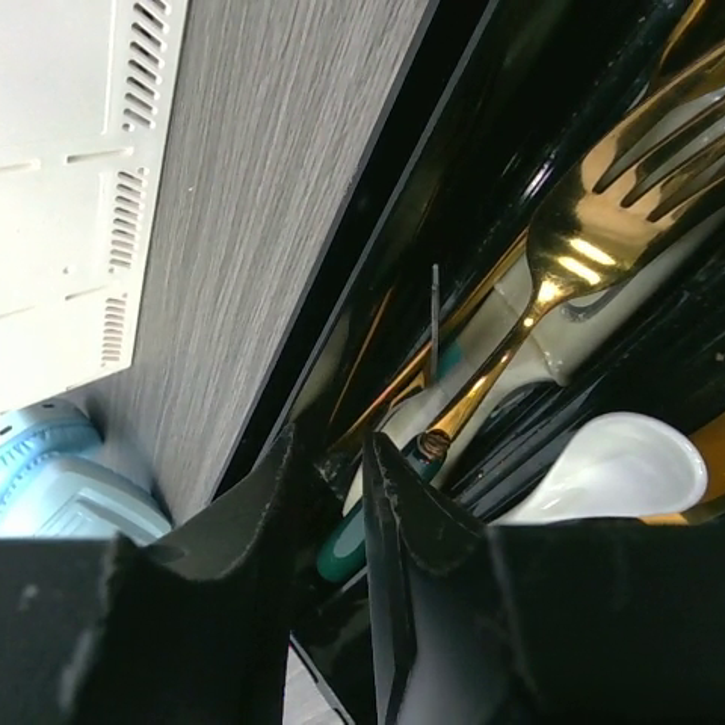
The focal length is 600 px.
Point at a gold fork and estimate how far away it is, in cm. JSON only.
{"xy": [609, 218], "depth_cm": 10.9}
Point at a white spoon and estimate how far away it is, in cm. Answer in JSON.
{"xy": [629, 467], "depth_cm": 12.6}
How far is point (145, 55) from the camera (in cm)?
20.4
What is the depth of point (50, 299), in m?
0.27
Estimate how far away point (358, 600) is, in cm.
20.8
